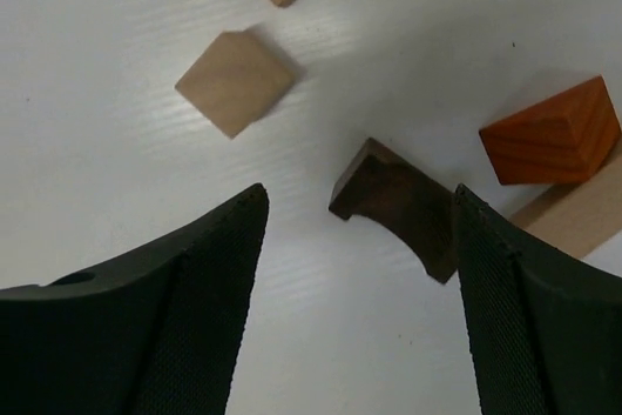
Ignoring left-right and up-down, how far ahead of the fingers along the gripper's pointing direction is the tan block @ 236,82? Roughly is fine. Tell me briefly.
Looks like 0.04 m.
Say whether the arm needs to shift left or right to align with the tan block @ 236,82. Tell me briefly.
Should be left.
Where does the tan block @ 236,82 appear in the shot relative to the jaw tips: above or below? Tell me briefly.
The tan block @ 236,82 appears above the jaw tips in the shot.
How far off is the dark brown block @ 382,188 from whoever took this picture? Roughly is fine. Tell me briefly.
0.19 m or so.
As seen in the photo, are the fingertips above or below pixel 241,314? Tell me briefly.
In the photo, the fingertips are above pixel 241,314.
